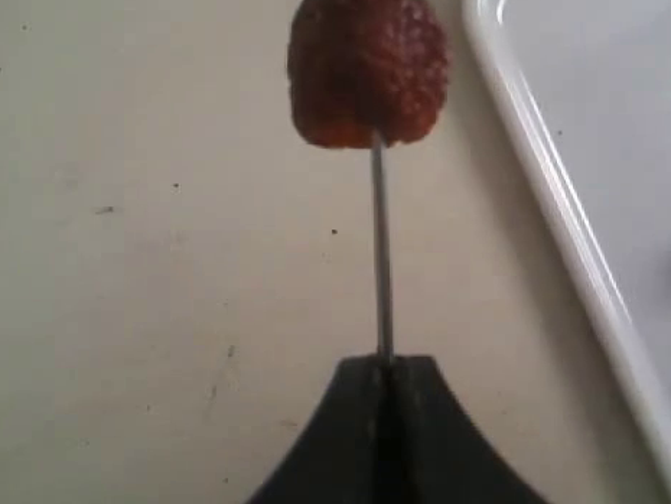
Please determine how far apart pixel (x=183, y=231) and pixel (x=198, y=33) are. (in centimeters) Digits only. 6.8
Please determine how far apart pixel (x=280, y=201) and pixel (x=427, y=426) are. (in centimeters) Digits only. 15.9
Please determine how far apart pixel (x=28, y=301) and pixel (x=302, y=62) are. (in centimeters) Digits only. 15.2
